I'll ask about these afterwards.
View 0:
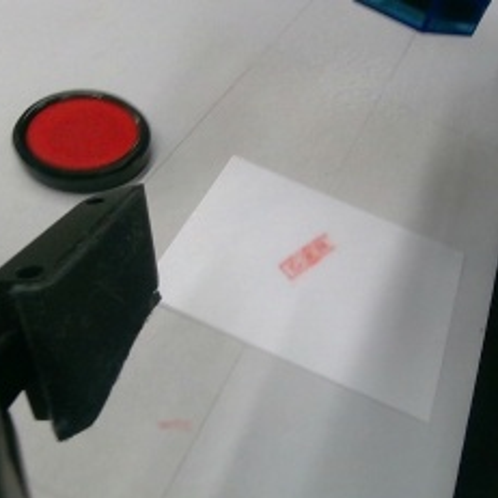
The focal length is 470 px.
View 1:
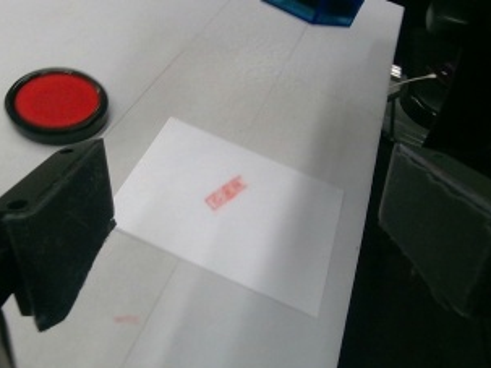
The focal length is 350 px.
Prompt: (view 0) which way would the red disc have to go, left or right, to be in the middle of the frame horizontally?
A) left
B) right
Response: B

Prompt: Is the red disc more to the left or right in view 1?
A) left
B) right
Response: A

